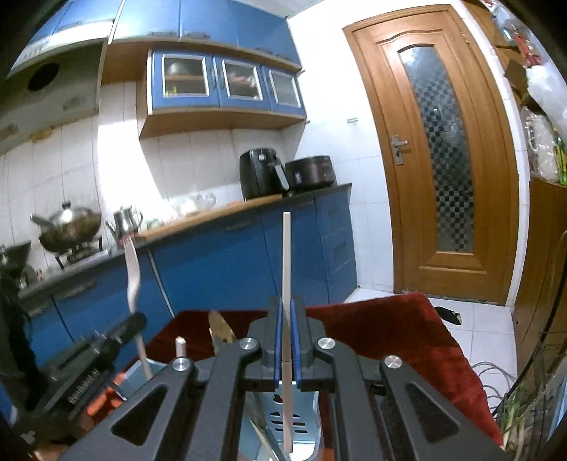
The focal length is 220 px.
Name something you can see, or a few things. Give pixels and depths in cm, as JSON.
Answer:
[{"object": "holder", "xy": [304, 422], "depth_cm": 15.1}, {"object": "pale stick", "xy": [286, 283], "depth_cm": 12.1}, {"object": "fork", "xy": [132, 273], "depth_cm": 16.4}, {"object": "wooden door", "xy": [439, 156], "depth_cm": 90.7}]

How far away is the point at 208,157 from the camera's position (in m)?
1.20

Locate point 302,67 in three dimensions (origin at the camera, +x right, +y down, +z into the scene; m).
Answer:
(0.139, -1.331, 1.215)

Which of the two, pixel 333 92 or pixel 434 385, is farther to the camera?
pixel 333 92

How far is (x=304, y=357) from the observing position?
0.07m

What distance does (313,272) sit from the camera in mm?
1163

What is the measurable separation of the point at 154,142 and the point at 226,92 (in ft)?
1.57

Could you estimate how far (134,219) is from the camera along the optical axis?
0.85 metres

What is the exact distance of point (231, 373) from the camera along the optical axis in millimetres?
62

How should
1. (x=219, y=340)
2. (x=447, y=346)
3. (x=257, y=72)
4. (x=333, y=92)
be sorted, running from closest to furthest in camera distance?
(x=219, y=340) → (x=447, y=346) → (x=257, y=72) → (x=333, y=92)

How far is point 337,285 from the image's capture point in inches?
53.63

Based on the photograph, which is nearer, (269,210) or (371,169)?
(269,210)

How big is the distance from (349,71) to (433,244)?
122.8 cm

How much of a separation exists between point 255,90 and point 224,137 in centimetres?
37.4

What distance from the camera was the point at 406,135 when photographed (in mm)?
993

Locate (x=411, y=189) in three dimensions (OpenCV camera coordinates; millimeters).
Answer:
(750, -335, 1093)

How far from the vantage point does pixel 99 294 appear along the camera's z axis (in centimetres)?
45.8

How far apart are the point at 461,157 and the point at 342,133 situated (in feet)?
2.56
